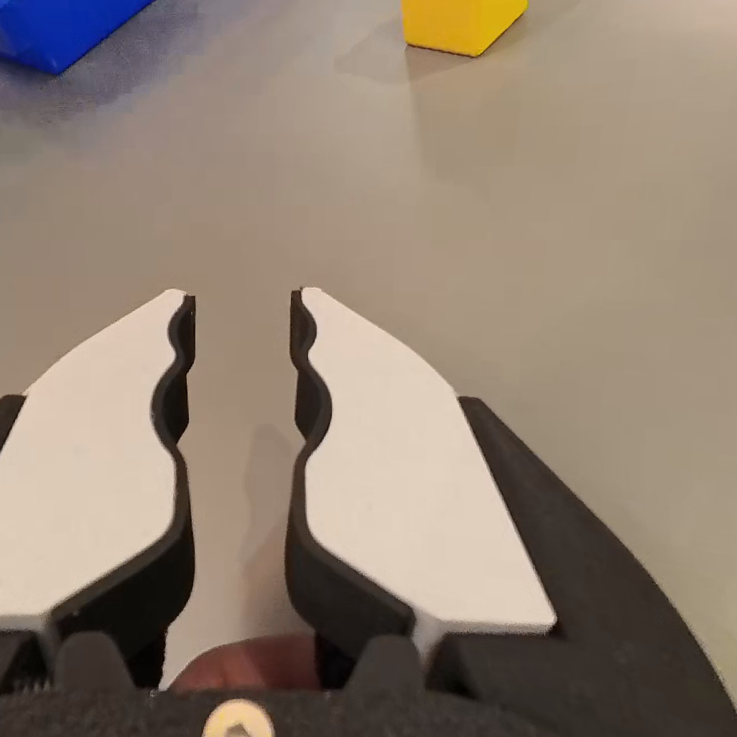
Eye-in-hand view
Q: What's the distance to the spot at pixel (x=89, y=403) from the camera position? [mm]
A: 84 mm.
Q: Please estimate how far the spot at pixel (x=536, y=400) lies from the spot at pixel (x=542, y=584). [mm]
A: 112 mm.
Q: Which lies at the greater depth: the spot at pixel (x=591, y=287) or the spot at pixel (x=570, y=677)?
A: The spot at pixel (x=591, y=287).
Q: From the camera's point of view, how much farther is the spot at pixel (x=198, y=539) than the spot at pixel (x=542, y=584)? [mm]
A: 94 mm.
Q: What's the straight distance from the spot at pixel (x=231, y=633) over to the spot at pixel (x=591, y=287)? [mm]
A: 149 mm.
